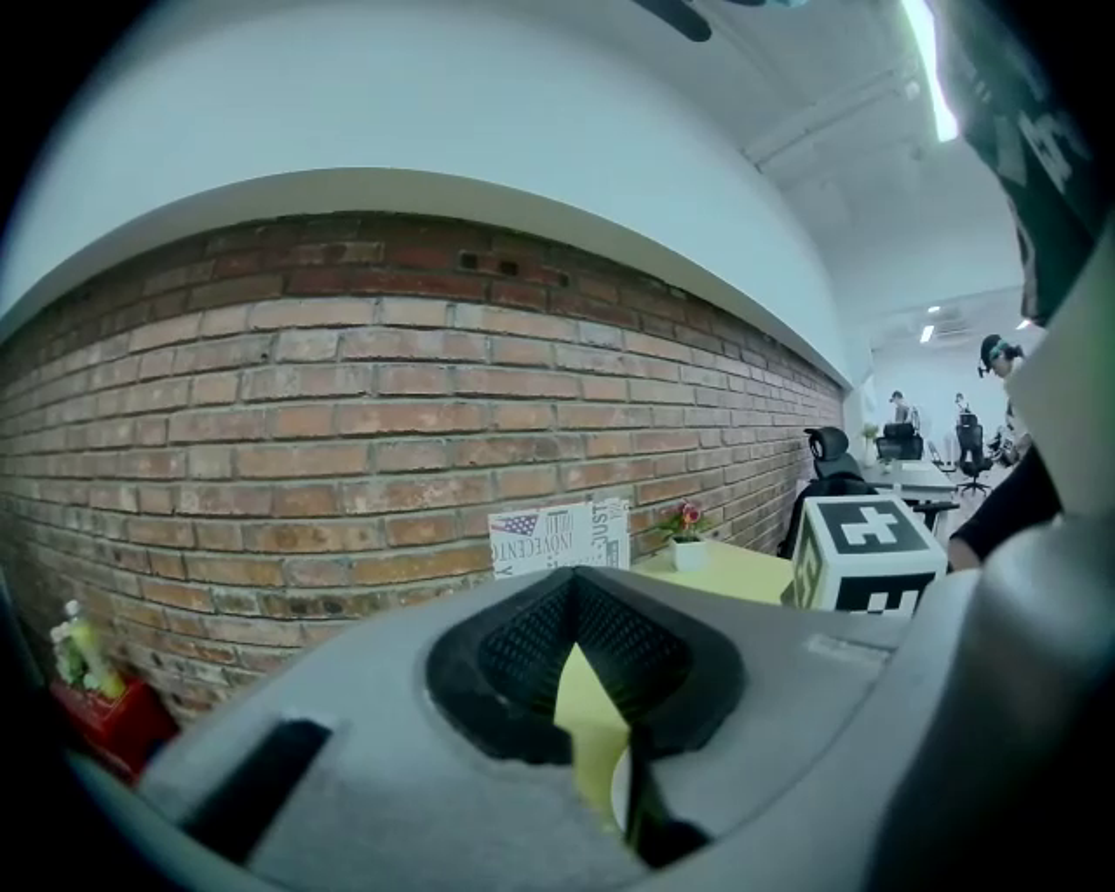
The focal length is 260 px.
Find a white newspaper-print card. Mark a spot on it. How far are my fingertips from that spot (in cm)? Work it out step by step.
Where the fingertips would meet: pixel (582, 563), depth ~ 11.0 cm
White newspaper-print card: pixel (532, 540), depth ~ 40.9 cm
Forward = object depth - fingertip depth = 40.9 - 11.0 = 29.9 cm
Right of the fingertips ~ -5.9 cm
Down from the fingertips ~ 10.5 cm
Straight-line distance = sqrt(forward**2 + right**2 + down**2) = sqrt(29.9**2 + (-5.9)**2 + 10.5**2) = 32.2 cm
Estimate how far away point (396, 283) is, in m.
0.358
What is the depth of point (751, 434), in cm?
81.8
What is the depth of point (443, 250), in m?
0.389
